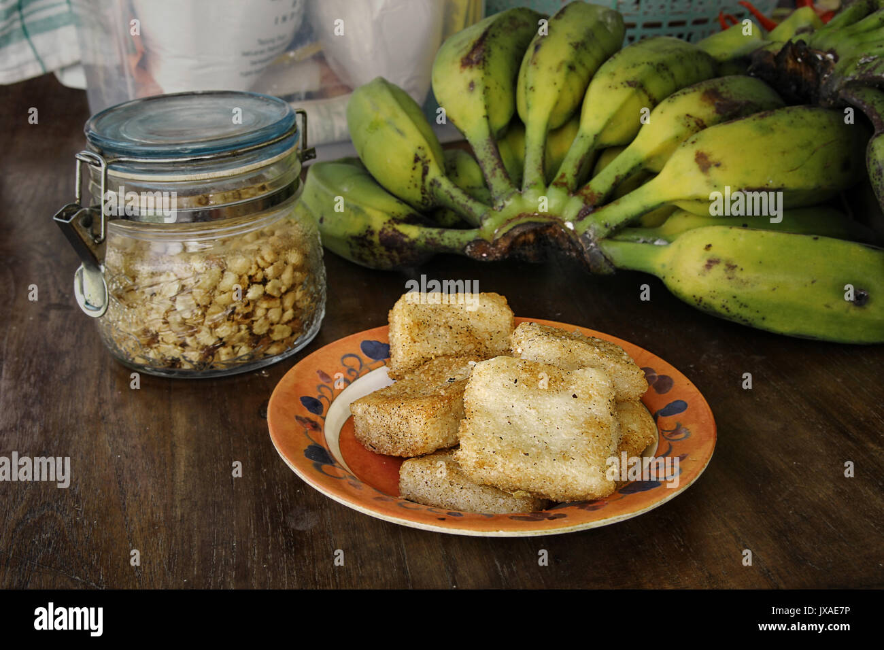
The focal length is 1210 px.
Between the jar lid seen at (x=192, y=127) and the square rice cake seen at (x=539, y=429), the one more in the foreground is the square rice cake.
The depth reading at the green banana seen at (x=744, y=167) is 60 cm.
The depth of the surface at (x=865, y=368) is 60 cm.
